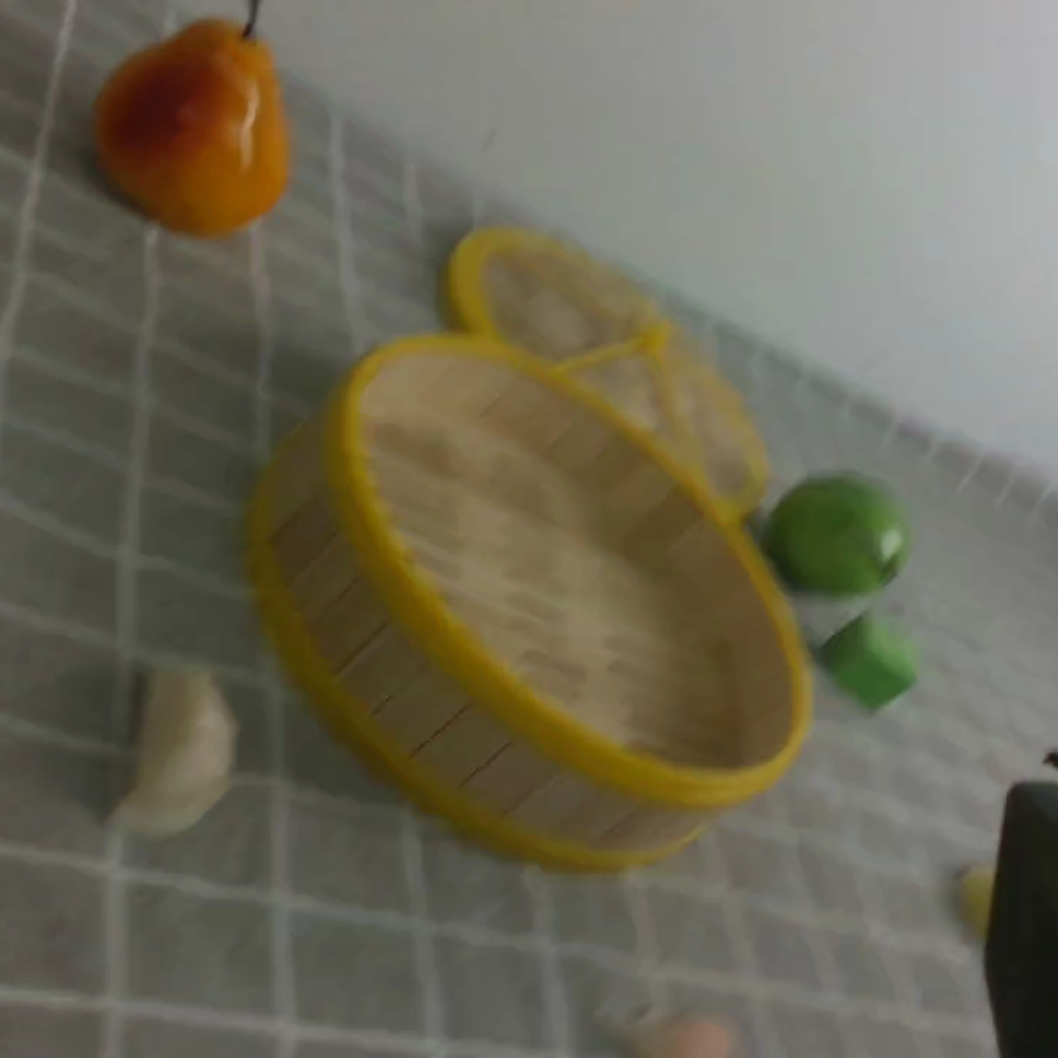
Prompt: In 'from the camera, the whitish dumpling is on the ___ of the steamer', which option is correct, left or right? Answer in JSON.
Response: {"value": "left"}

Prompt: After mirroring the image left-to-right, is the whitish dumpling on the right or left side? Answer in JSON.
Response: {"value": "right"}

Prompt: From one position equally far from both, which of the whitish dumpling or the steamer would still fit entirely in the frame at a tighter zoom? Answer in JSON.
Response: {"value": "the whitish dumpling"}

Prompt: If a lidar swept both from the same distance, which of the steamer or the whitish dumpling would it hit with fewer beams? Answer in JSON.
Response: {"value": "the whitish dumpling"}

